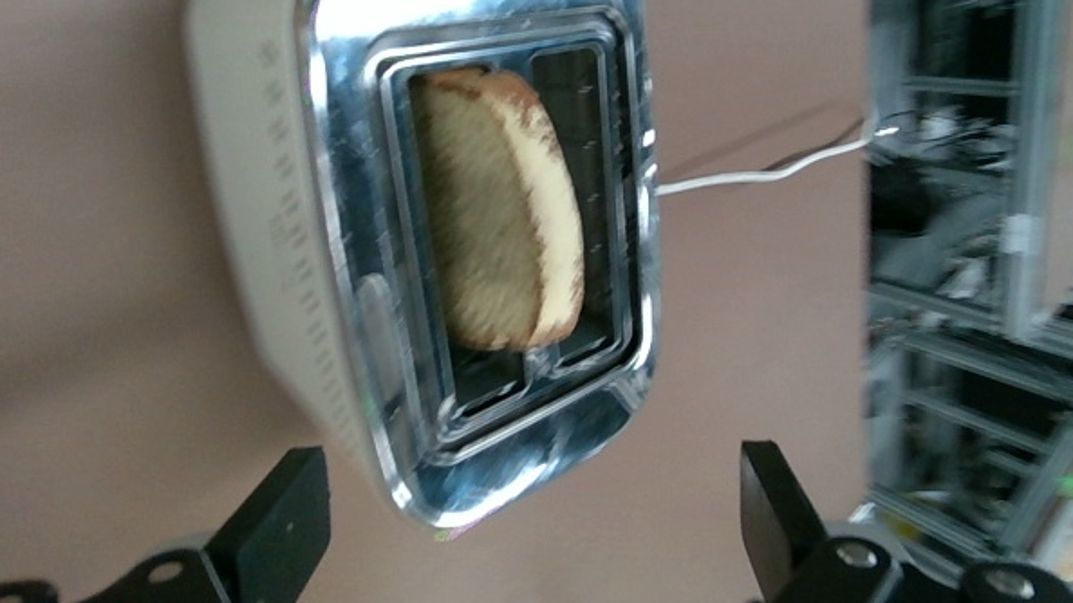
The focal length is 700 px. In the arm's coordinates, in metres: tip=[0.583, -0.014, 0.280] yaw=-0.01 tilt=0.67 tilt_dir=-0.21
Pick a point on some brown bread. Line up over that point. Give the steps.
Brown bread: pixel (497, 210)
Going straight down, the gripper lands at: (365, 318)
Error right in the image ≈ 0.042 m
Error up in the image ≈ 0.036 m
Image right, in the arm's axes = (cos(yaw), sin(yaw)) = (cos(-0.01), sin(-0.01)) = (1.000, -0.010)
Image up, in the arm's axes = (-sin(yaw), cos(yaw)) = (0.010, 1.000)
Move = error right · image right + error up · image up = 0.042 · (1.000, -0.010) + 0.036 · (0.010, 1.000) = (0.042, 0.036) m
Target = tip + move = (0.583, -0.014) + (0.042, 0.036) = (0.625, 0.022) m
Distance to move = √(0.042² + 0.036²) = 0.055 m
Lined up before moving (within 0.02 m)? 0.055 ≥ 0.02, so no
